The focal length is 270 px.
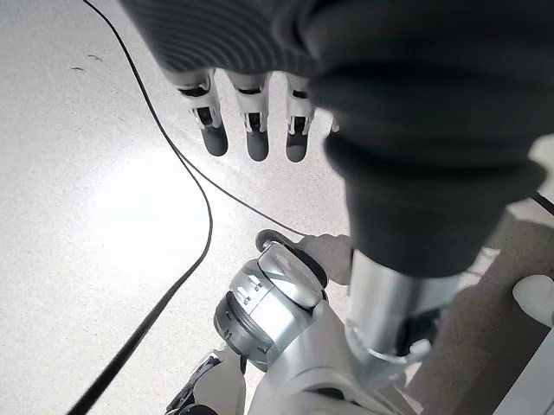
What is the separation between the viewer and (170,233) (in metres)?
0.62

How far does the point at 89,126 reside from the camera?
2.068 feet

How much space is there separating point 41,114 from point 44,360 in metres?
0.59

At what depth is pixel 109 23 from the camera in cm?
62.8

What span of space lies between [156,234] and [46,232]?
0.27 m

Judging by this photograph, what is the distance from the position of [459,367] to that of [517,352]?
13.2 cm

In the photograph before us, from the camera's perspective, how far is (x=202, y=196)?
61.5 cm

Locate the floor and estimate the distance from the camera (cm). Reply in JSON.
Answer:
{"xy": [86, 216], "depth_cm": 63.2}

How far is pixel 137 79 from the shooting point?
0.62m

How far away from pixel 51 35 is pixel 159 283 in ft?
2.15

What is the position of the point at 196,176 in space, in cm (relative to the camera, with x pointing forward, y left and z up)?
(61.6, 17.9, 12.4)

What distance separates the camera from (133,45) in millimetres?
624

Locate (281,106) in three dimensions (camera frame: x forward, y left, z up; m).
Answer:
(0.613, -0.021, 0.286)

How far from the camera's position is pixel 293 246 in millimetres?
589

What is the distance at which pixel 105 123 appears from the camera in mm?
627
